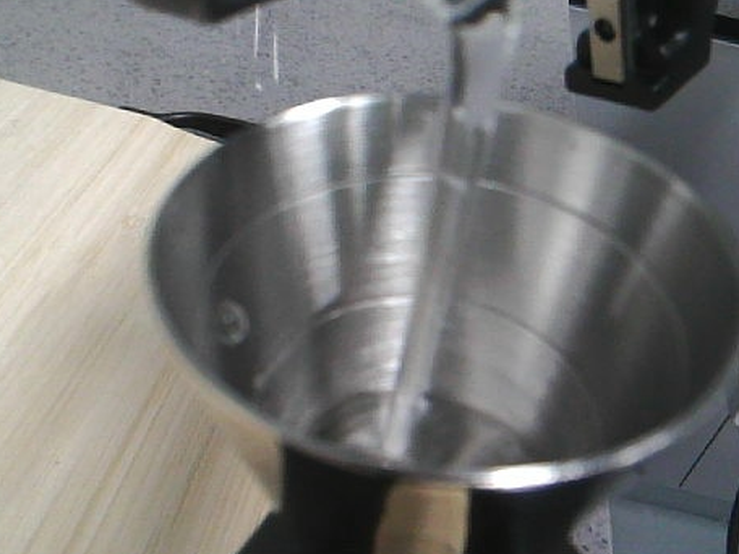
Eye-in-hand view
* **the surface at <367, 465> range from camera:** 63 mm
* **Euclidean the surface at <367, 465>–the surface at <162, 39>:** 421 mm
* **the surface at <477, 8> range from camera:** 82 mm
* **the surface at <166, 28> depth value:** 454 mm
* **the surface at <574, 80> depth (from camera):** 143 mm
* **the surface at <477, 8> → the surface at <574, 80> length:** 67 mm
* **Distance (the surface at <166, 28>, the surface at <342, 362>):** 372 mm
